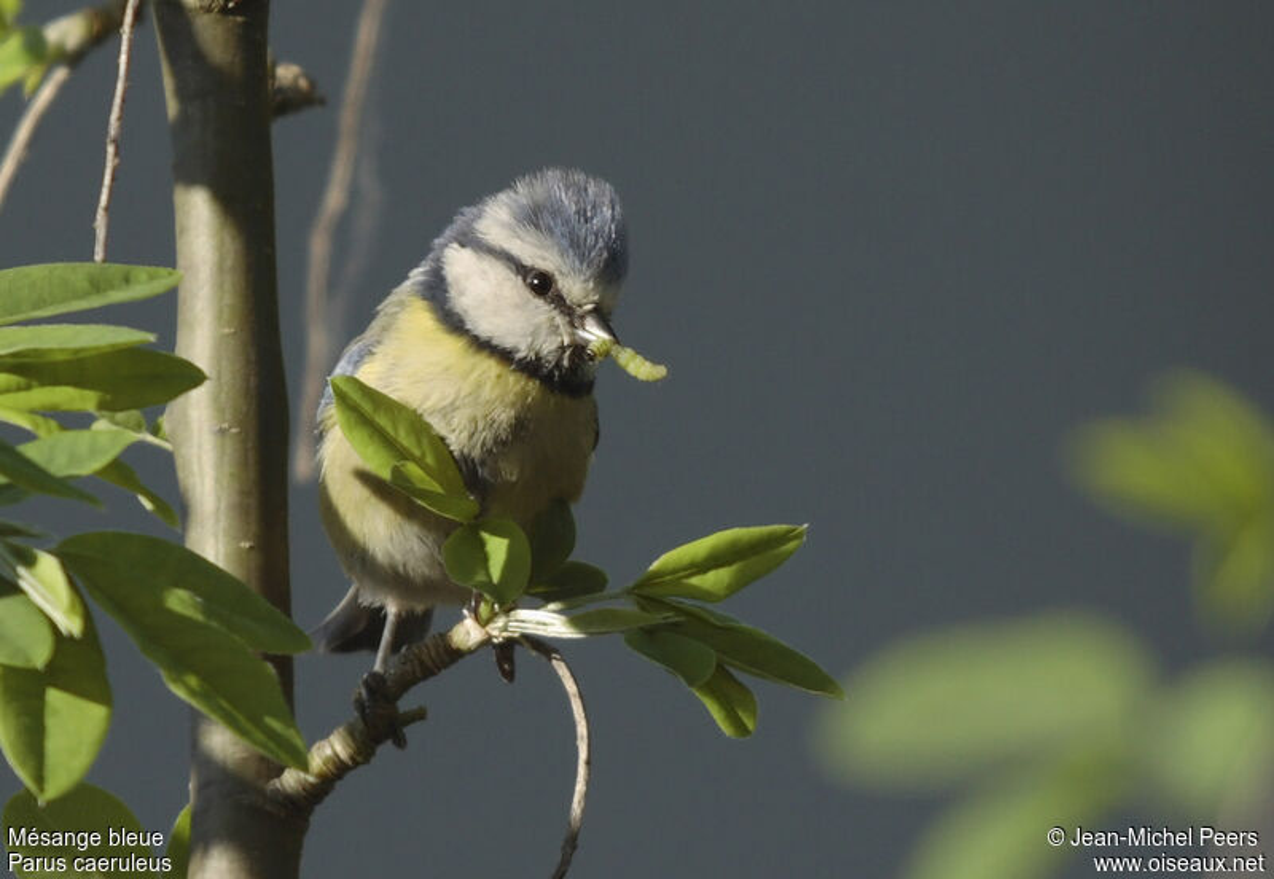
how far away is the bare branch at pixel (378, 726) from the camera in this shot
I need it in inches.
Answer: Approx. 15.4 in
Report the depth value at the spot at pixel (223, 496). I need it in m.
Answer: Approx. 0.403 m
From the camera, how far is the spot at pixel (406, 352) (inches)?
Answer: Approx. 20.8 in
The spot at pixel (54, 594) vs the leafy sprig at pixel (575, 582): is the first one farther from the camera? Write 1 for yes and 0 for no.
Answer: 0
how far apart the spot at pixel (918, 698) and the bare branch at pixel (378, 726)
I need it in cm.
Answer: Approx. 17.0 cm
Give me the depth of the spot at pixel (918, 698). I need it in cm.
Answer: Approx. 24.0 cm
